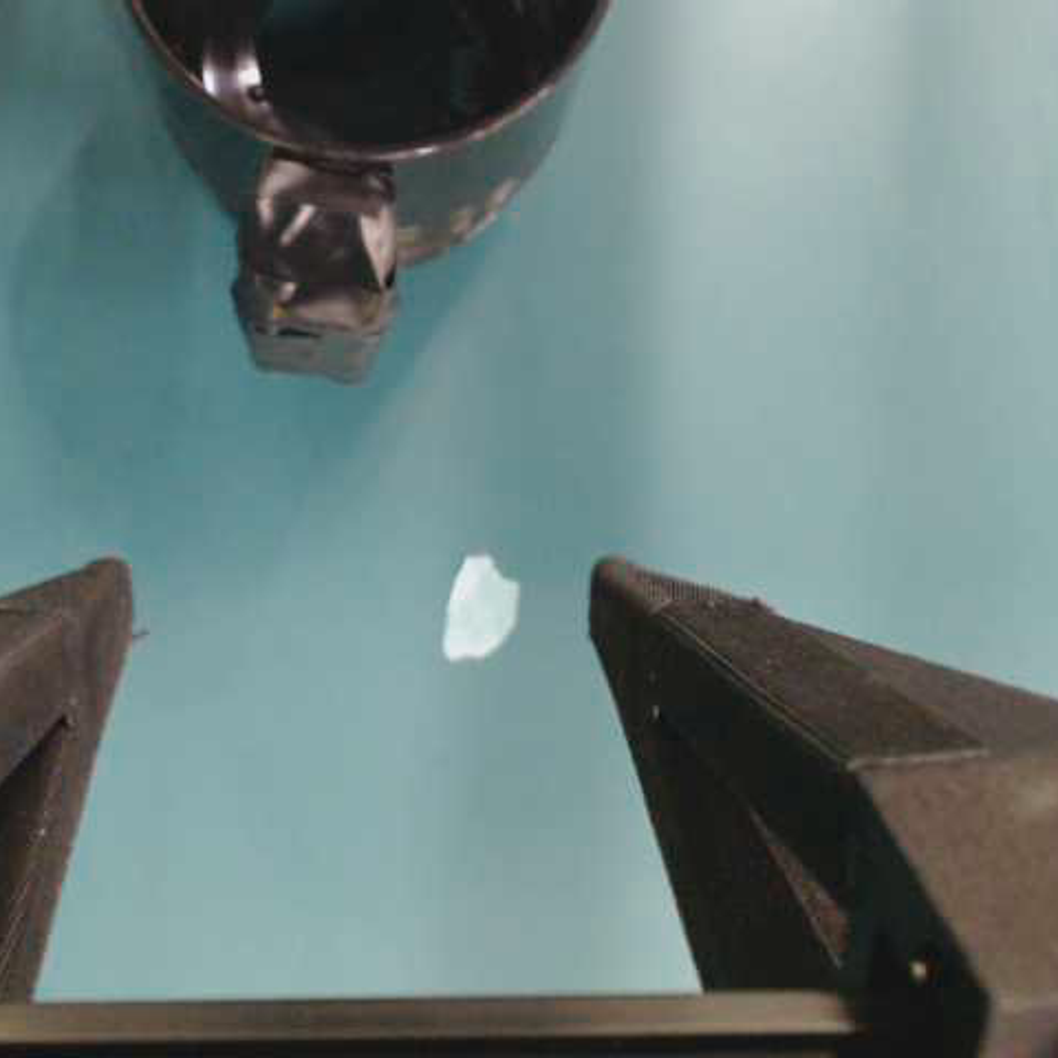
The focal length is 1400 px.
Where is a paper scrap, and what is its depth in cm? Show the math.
Location: (479, 611)
Edge pixels: (477, 660), (487, 555)
Size in the image = √((487 - 477)² + (660 - 555)²) = 105 px
Physical size ≈ 1.9 cm
Distance = focal length × physical size / size in the image = 1400 × 1.9 / 105 = 25.3 cm
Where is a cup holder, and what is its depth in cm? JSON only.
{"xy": [373, 67], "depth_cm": 25.1}
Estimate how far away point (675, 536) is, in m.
0.252
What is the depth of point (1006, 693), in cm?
11.1
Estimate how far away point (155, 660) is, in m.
0.247
